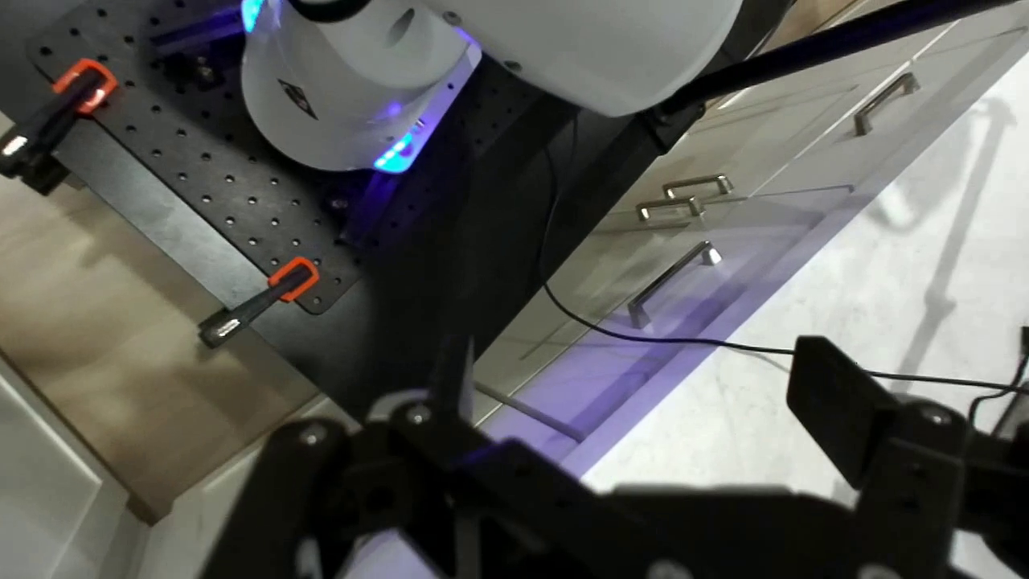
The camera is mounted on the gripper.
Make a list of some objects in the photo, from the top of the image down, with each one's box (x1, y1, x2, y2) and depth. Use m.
- black perforated metal plate: [28, 0, 539, 314]; 0.508 m
- white drawer cabinet: [475, 4, 1025, 393]; 0.934 m
- orange and black clamp: [0, 59, 117, 183]; 0.427 m
- orange and black clamp: [199, 257, 319, 349]; 0.532 m
- white drawer cabinet: [0, 354, 144, 579]; 0.802 m

